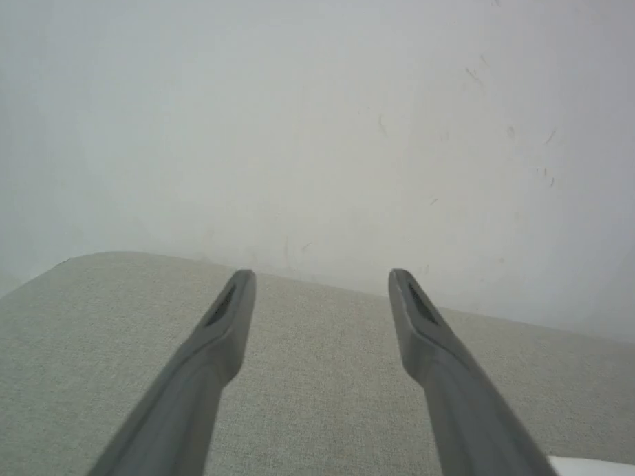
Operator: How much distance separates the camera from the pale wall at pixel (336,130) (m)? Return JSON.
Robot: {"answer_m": 0.536}
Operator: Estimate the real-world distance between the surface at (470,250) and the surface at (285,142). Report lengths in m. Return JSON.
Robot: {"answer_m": 0.377}
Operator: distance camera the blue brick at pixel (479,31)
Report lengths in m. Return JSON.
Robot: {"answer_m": null}
